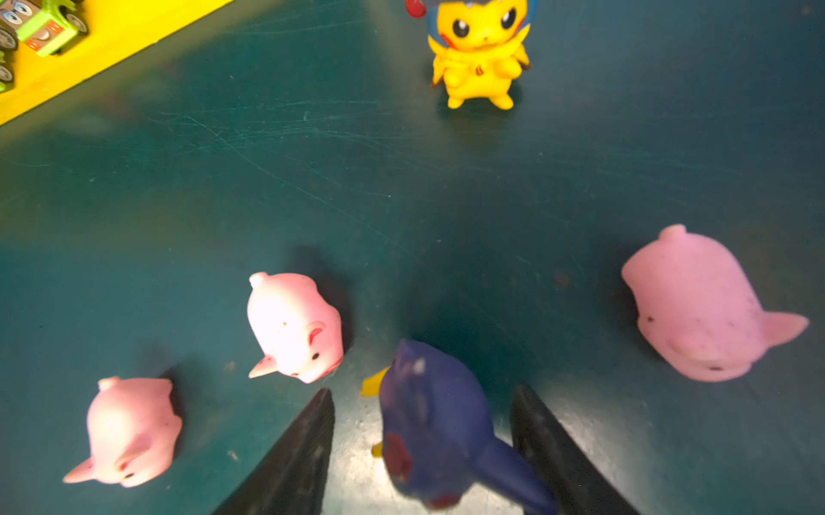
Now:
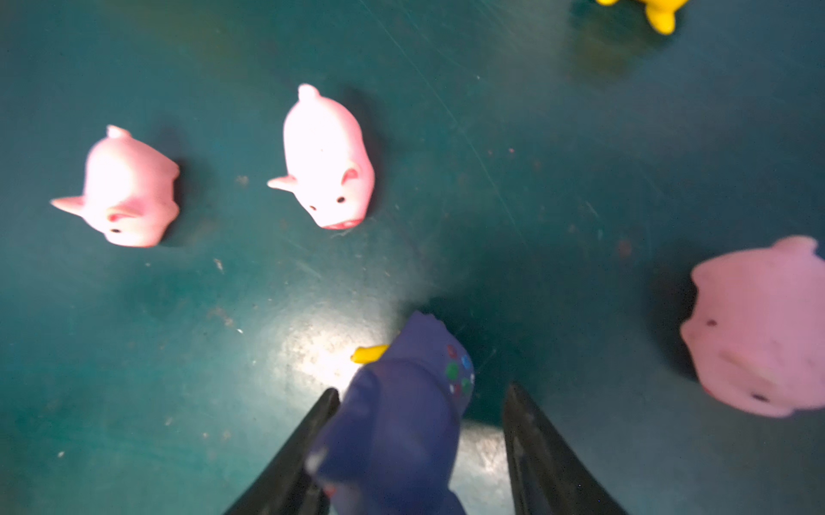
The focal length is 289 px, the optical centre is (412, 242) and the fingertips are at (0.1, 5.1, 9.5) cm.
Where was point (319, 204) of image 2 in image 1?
[298, 369]
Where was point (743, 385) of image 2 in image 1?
[697, 363]
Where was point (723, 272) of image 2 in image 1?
[637, 273]
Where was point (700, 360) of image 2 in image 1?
[660, 352]
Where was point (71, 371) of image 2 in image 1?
out of view
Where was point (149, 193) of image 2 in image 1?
[150, 423]
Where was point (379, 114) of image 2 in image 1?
[325, 259]
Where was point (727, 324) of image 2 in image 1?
[659, 318]
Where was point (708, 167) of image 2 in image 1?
[591, 186]
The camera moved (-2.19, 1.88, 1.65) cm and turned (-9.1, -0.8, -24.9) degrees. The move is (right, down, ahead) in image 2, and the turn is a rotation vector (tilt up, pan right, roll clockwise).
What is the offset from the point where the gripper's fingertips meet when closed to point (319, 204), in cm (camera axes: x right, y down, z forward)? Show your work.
Match in image 1: (298, 369)
Lens distortion: small, but non-square pixels can throw off triangulation
Depth ≈ 10.4 cm
Right of the camera = (x − centre x) × depth ÷ focal length = (319 − 412) × 10.4 ÷ 289 = -3.3 cm
Down from the camera = (y − centre y) × depth ÷ focal length = (204 − 242) × 10.4 ÷ 289 = -1.4 cm
From the fingertips = (right, down, depth) − fingertips = (-3.3, -1.4, 10.4) − (0.1, 5.1, 9.5) = (-3.4, -6.5, 0.9) cm
If I closed now, would that point be between the fingertips? no
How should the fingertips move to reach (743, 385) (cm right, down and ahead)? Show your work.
Match in image 1: (697, 363)
Lens distortion: small
Without the rotation = (697, 363) rotated by (9.1, 0.8, 24.9) degrees = (619, 414)
Shift in x = 619 − 743 = -124 px
Pixels from centre = 619 − 412 = 207 px
Depth = (focal length × move right − pixels from centre × move ahead) ÷ shift = (289 × (-2.19) − 207 × 1.65) ÷ (-124) = (-632.91 − 341.55) ÷ (-124) = -974.46 ÷ (-124) = 7.9 cm
Right of the camera ≈ 9.0 cm
Down from the camera ≈ 3.7 cm
From the fingertips = (right, down, depth) − fingertips = (9.0, 3.7, 7.9) − (0.1, 5.1, 9.5) = (8.9, -1.4, -1.6) cm
If I closed now, would that point be between the fingertips? no
